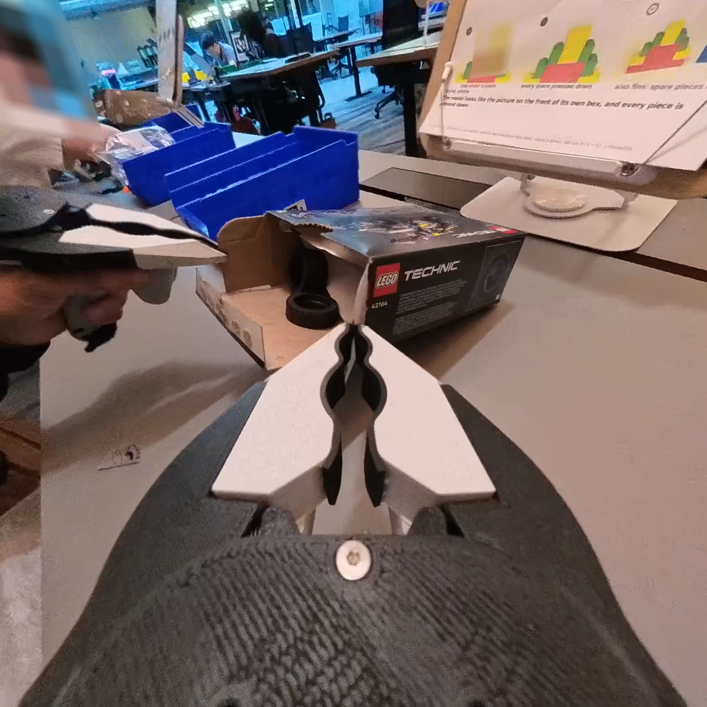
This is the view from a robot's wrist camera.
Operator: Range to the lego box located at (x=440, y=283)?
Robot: 21.6cm
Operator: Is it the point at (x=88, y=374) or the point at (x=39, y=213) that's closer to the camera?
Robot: the point at (x=39, y=213)
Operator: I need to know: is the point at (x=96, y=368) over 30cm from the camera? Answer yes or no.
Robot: yes
